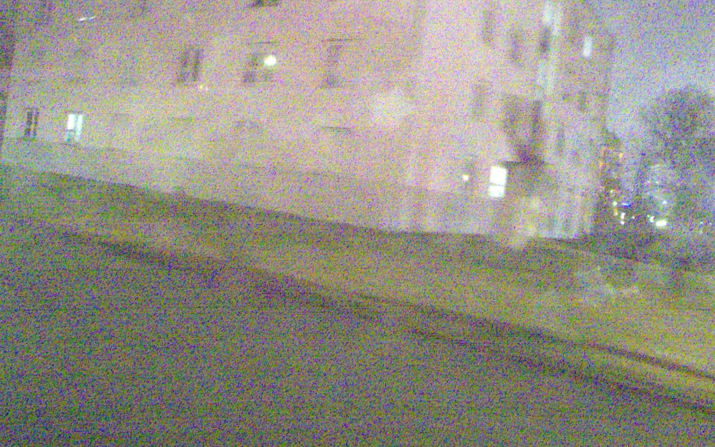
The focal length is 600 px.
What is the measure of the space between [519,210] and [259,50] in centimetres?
1048

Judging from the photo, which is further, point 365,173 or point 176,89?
point 176,89

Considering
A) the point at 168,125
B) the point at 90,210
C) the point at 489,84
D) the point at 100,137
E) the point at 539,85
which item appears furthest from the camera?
the point at 539,85

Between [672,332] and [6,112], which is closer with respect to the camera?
[672,332]

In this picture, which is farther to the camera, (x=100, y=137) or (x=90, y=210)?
(x=100, y=137)

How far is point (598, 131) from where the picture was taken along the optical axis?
35.2 meters

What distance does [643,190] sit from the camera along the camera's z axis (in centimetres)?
7095

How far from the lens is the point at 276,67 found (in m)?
20.3

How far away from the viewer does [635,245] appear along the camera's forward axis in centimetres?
2231

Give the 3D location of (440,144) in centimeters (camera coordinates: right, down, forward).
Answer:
(273, -252, 1951)

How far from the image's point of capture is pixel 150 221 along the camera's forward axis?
13291mm

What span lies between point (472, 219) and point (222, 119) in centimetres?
977

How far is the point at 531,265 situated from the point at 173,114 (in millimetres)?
15586

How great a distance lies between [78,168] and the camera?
88.7 feet

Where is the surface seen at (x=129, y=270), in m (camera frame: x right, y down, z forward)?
(-3.05, 0.59, 8.23)

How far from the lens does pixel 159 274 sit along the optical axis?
826cm

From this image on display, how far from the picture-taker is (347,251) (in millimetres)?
12211

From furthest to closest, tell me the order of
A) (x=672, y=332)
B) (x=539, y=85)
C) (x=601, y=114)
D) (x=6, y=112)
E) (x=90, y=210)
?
(x=601, y=114)
(x=6, y=112)
(x=539, y=85)
(x=90, y=210)
(x=672, y=332)

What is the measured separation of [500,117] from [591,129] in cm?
1316

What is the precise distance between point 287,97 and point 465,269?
10576 mm

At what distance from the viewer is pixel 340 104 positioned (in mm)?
18658

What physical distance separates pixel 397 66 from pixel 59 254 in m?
11.3

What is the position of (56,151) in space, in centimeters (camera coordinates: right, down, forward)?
(-1374, -320, 2808)
